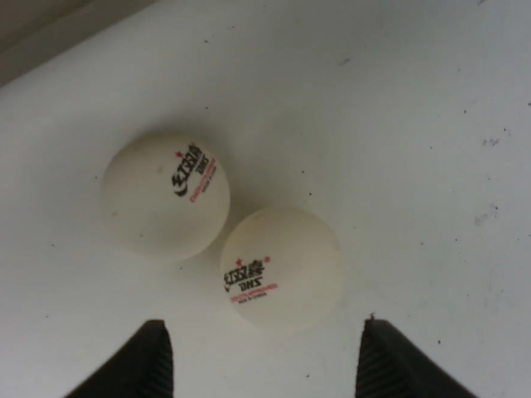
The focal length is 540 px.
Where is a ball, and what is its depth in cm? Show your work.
Position in the image: (164, 202)
Edge pixels: (100, 197), (229, 197)
Span in pixels = 229 − 100 = 129 px
Physical span ≈ 3.7 cm
Distance from the camera = focal length × physical span / span in pixels = 540 × 3.7 / 129 = 15.5 cm
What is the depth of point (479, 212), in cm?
21.4
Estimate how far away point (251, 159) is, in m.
0.200
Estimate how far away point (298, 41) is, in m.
0.211
